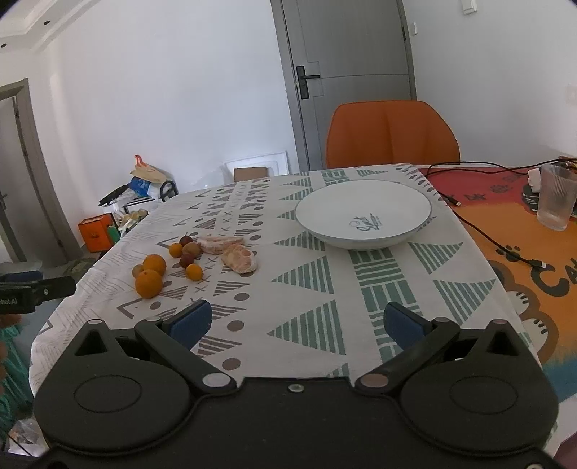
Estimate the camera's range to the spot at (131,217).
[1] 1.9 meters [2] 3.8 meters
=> 1
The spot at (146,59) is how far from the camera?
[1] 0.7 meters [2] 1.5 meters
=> 2
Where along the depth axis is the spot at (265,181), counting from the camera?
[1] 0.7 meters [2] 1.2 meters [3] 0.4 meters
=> 1
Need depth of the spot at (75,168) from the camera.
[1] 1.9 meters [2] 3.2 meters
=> 1
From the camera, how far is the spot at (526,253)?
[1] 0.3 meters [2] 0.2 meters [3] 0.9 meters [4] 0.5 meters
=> 1
